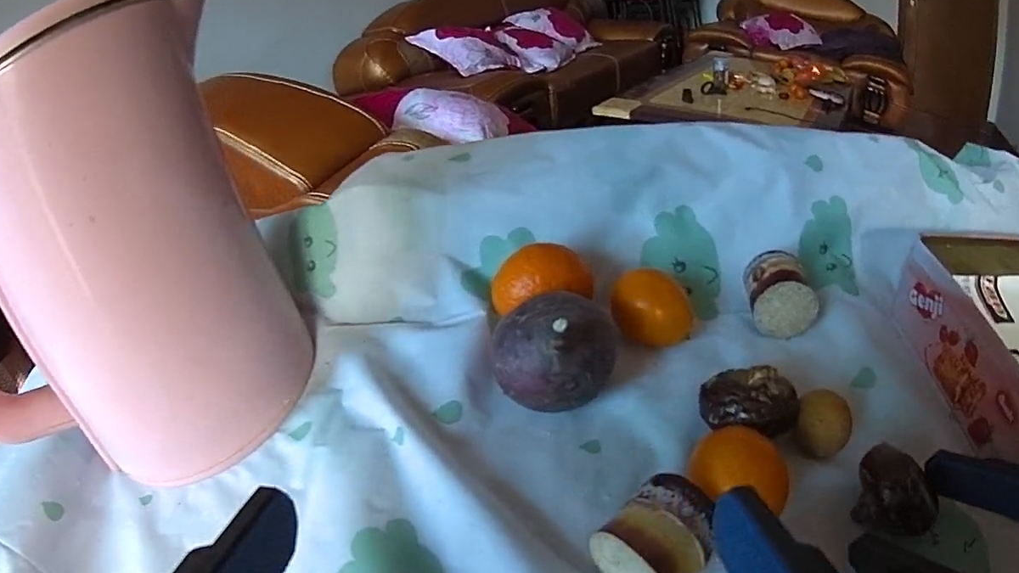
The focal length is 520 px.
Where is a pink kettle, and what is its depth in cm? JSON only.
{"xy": [167, 329], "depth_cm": 18.2}
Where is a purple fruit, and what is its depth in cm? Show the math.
Location: (554, 352)
Edge pixels: (492, 351), (616, 351)
Span in pixels = 616 - 492 = 124 px
Real span ≈ 4.9 cm
Depth = focal length · real span / span in pixels = 520 · 4.9 / 124 = 20.5 cm
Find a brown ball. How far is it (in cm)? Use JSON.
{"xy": [823, 418], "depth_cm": 17.0}
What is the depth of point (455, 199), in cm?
27.5
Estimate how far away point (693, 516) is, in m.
0.14
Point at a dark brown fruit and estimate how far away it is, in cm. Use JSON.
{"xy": [757, 399], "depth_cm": 17.6}
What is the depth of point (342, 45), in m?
2.22
